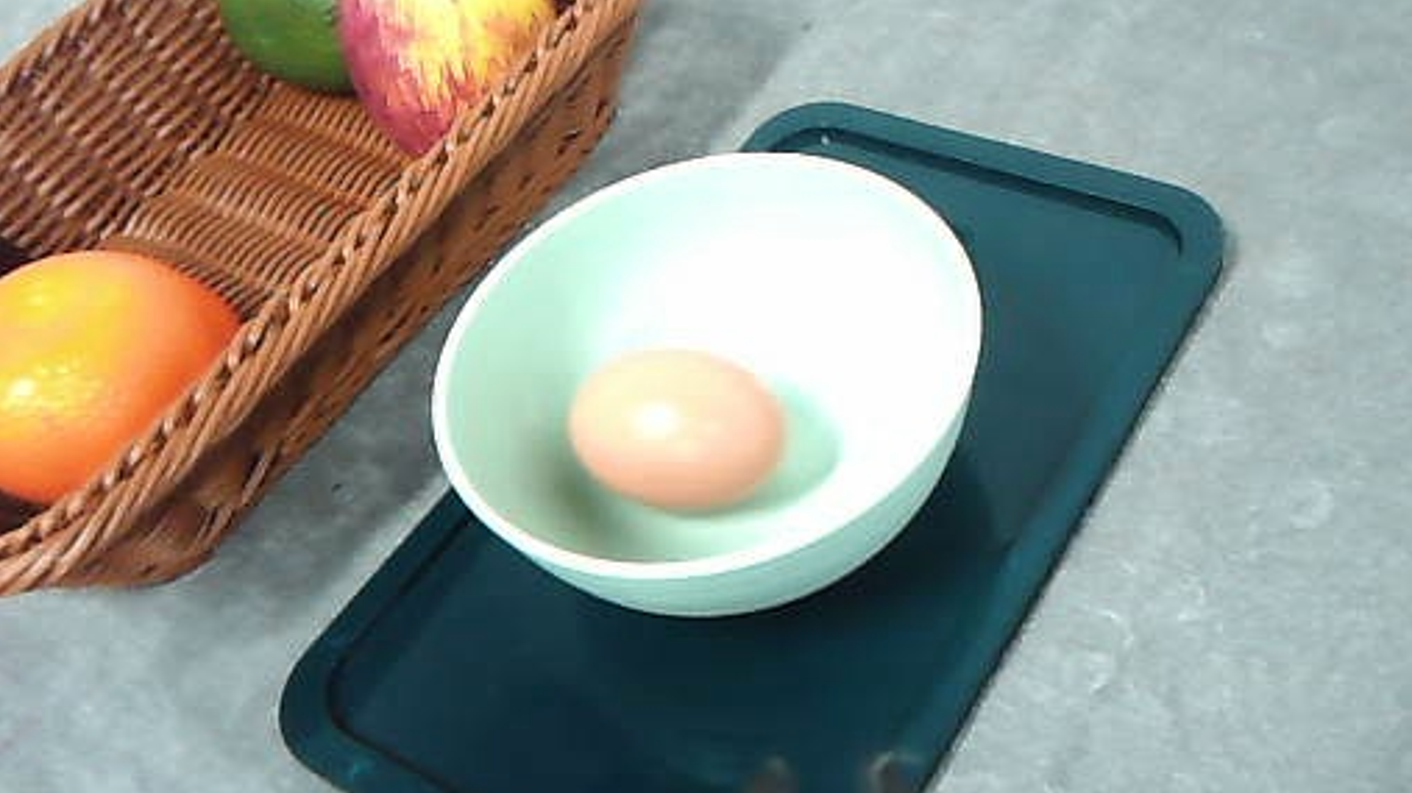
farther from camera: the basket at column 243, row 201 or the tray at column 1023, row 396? The basket.
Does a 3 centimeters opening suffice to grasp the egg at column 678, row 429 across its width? No.
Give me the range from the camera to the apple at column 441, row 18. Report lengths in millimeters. 382 millimeters.
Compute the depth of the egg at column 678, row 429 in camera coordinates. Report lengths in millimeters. 312 millimeters.
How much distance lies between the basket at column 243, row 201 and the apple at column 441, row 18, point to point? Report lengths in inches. 4.7 inches.
